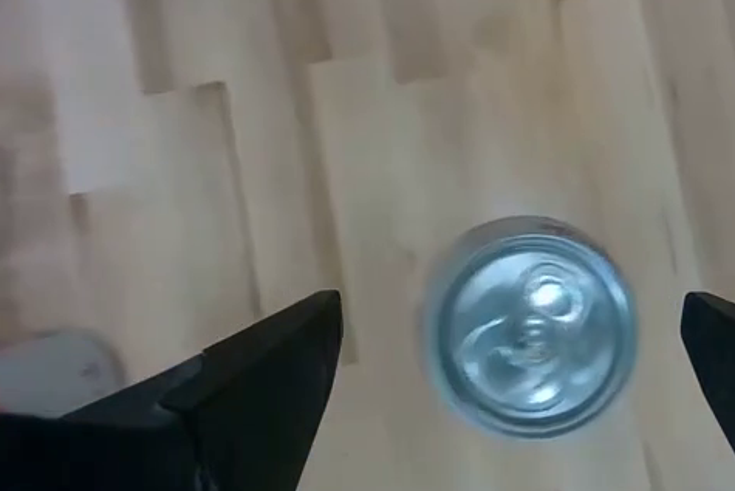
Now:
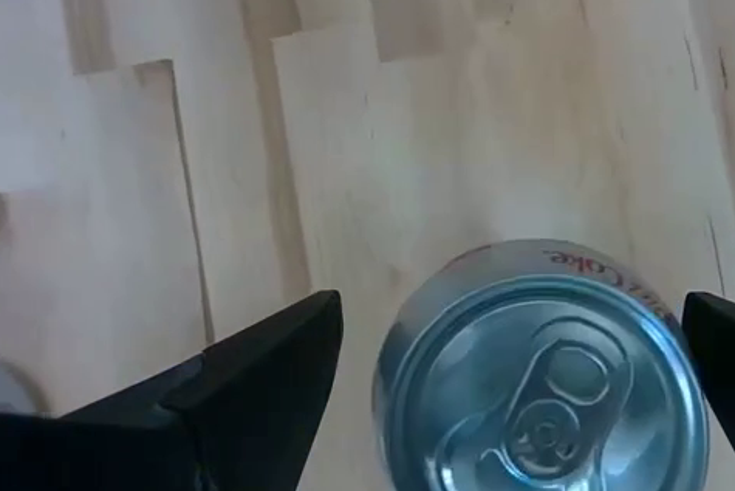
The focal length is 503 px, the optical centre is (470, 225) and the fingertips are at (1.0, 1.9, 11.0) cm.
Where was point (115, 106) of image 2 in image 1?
[176, 120]
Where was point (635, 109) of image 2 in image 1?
[602, 122]
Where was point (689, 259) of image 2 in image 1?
[647, 241]
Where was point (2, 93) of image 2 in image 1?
[82, 109]
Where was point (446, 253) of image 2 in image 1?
[452, 238]
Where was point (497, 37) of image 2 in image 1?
[491, 65]
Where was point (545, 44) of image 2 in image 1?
[530, 70]
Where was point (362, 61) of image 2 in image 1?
[383, 83]
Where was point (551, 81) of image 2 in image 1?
[535, 100]
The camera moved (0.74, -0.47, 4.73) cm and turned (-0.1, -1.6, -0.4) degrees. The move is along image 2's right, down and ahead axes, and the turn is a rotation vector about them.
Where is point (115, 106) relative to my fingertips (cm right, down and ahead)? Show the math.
In image 1: (176, 120)
Lens distortion: small
Without the rotation = (176, 120) rotated by (0.1, 1.6, 0.4) degrees = (195, 119)
Disparity in x = 195 - 115 = 80 px
Pixels from centre = 195 - 470 = -275 px
Depth = (focal length * move right - pixels from centre * move ahead) / disparity = (503 * 0.74 - (-275) * 4.73) / 80 = (372.22 - (-1300.75)) / 80 = 1672.97 / 80 = 20.9 cm
Right of the camera ~ -14.9 cm
Down from the camera ~ -5.0 cm
Offset = (right, down, depth) - fingertips = (-14.9, -5.0, 20.9) - (1.0, 1.9, 11.0) = (-15.9, -6.9, 9.9) cm
If I closed now, would that point be between the fingertips? no
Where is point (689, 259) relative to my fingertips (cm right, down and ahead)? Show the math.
In image 1: (647, 241)
Lens distortion: small
Without the rotation = (647, 241) rotated by (0.1, 1.6, 0.4) degrees = (663, 242)
Disparity in x = 663 - 689 = -26 px
Pixels from centre = 663 - 470 = 193 px
Depth = (focal length * move right - pixels from centre * move ahead) / disparity = (503 * 0.74 - 193 * 4.73) / (-26) = (372.22 - 912.89) / (-26) = -540.67 / (-26) = 20.8 cm
Right of the camera = (x - centre x) * depth / focal length = (689 - 470) * 20.8 / 503 = 9.1 cm
Down from the camera = (y - centre y) * depth / focal length = (259 - 225) * 20.8 / 503 = 1.4 cm
Offset = (right, down, depth) - fingertips = (9.1, 1.4, 20.8) - (1.0, 1.9, 11.0) = (8.1, -0.5, 9.8) cm
If I closed now, would that point be between the fingertips? no
